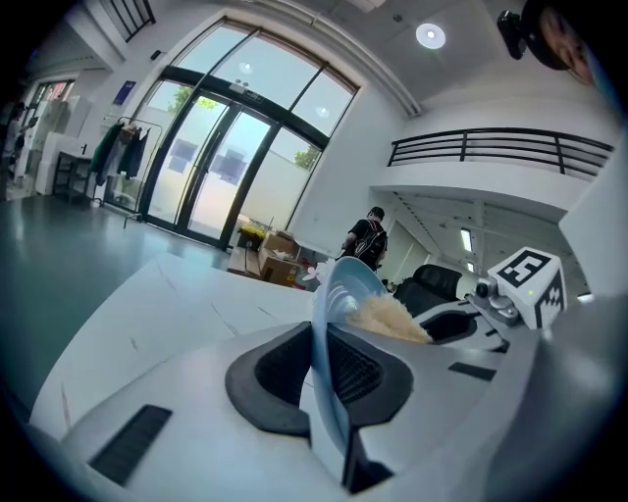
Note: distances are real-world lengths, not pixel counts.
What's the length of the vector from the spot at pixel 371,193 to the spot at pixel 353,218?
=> Around 0.706 meters.
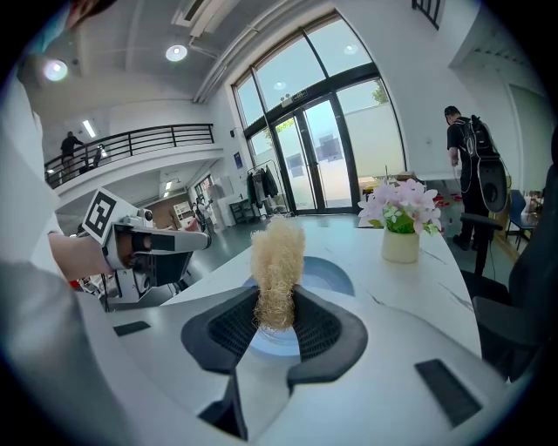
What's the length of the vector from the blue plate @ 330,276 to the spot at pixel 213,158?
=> Around 4.812 meters.
